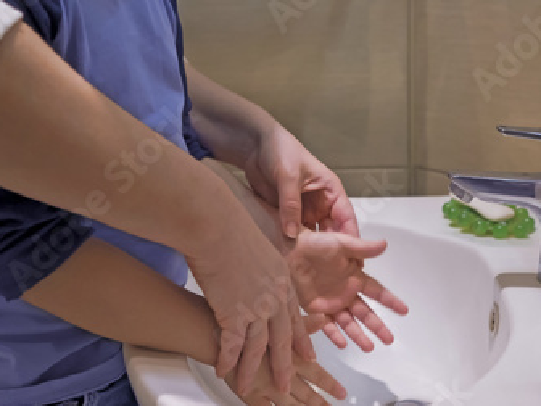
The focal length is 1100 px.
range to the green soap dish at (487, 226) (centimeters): 103.8
